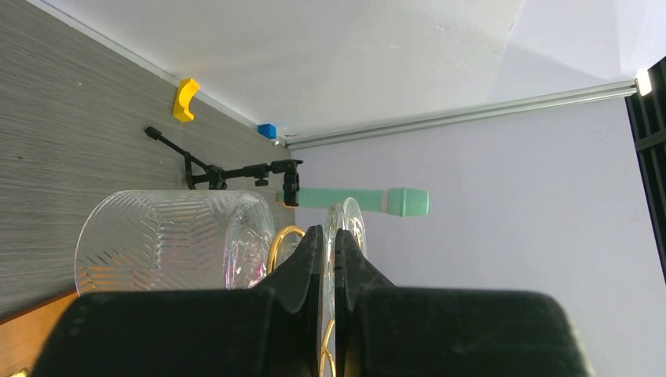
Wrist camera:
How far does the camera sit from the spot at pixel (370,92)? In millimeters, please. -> 774
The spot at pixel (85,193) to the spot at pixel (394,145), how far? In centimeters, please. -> 78.6
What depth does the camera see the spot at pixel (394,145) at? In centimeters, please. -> 101.3
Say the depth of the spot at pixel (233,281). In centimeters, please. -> 17.2
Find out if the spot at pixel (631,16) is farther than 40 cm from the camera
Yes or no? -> yes
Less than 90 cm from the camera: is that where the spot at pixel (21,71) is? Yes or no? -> yes
